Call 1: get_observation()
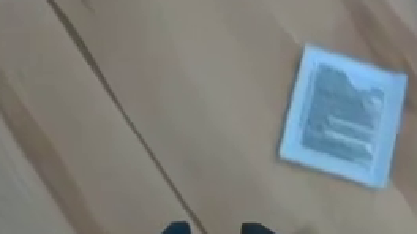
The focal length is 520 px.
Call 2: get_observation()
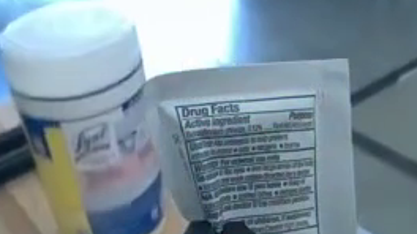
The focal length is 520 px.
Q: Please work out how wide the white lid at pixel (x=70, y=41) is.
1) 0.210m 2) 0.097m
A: 2
